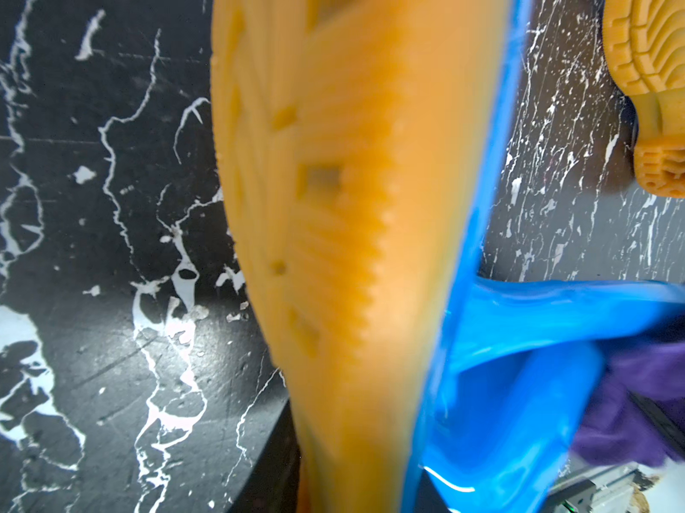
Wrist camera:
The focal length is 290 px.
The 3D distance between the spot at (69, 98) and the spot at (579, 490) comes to 61.2 cm.
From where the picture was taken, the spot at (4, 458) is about 11.1 cm away.
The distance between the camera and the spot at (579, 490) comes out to 39.1 cm.
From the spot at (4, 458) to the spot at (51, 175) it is 10.5 cm.
